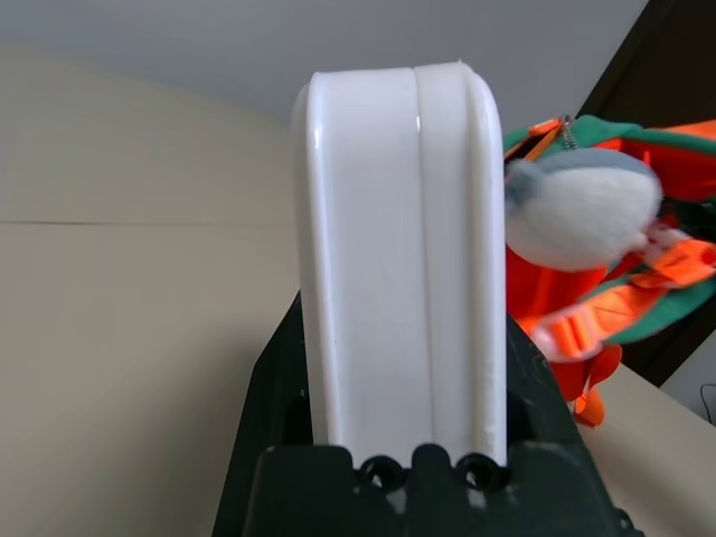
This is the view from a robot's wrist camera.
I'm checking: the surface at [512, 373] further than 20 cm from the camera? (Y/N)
N.
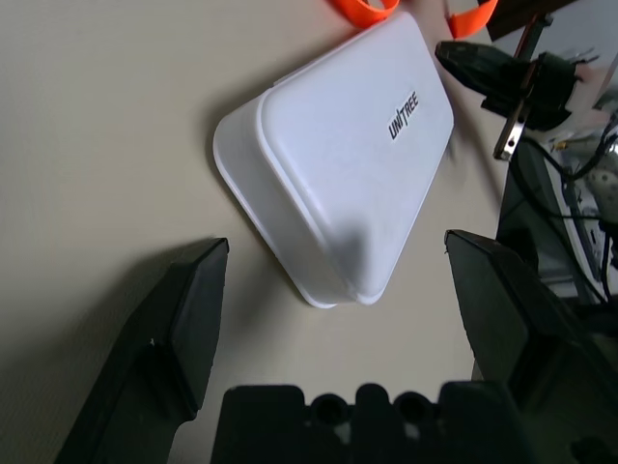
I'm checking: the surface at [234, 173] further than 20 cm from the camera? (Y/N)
N.
